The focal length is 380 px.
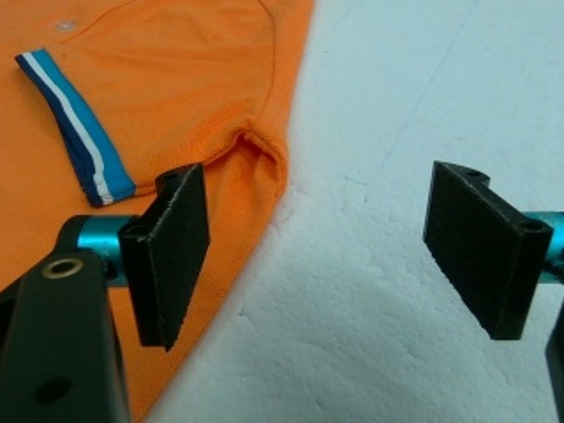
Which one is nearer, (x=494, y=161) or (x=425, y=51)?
(x=494, y=161)

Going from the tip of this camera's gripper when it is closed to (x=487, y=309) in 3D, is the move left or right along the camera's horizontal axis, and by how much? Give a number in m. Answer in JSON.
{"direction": "right", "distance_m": 0.033}

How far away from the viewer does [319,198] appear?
6.02 inches

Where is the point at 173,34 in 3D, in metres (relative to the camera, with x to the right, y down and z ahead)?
(-0.067, -0.109, 0.236)

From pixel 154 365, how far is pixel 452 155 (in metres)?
0.139

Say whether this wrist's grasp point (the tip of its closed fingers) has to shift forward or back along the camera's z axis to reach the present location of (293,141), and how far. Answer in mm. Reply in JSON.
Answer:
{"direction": "forward", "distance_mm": 63}

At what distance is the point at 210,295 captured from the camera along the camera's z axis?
0.127 metres

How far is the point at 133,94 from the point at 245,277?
0.406ft

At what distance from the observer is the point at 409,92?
0.191 meters

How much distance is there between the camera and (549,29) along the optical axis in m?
0.220

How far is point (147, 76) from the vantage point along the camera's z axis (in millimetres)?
208

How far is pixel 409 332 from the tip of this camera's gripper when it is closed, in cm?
4.2

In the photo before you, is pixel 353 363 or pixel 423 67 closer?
pixel 353 363

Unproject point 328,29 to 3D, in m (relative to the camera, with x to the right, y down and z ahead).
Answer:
(0.029, -0.115, 0.239)

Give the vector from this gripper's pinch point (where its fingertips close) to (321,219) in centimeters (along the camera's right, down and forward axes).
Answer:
(0.5, -0.3, 3.4)

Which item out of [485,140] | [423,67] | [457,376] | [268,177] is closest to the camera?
[457,376]

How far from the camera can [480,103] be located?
0.597 ft

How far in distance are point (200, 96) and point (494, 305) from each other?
0.524 feet

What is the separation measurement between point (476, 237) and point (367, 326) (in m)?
0.049

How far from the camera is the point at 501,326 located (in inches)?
3.04

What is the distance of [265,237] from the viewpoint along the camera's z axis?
0.143 meters

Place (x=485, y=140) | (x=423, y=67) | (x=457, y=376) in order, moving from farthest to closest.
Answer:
1. (x=423, y=67)
2. (x=485, y=140)
3. (x=457, y=376)

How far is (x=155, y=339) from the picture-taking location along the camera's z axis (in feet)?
0.257

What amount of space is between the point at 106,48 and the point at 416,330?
0.755 ft

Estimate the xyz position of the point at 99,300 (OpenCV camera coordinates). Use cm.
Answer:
(-2.9, 1.4, 6.1)

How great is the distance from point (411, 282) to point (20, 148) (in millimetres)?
184

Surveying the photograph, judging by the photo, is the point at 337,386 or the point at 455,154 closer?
the point at 337,386
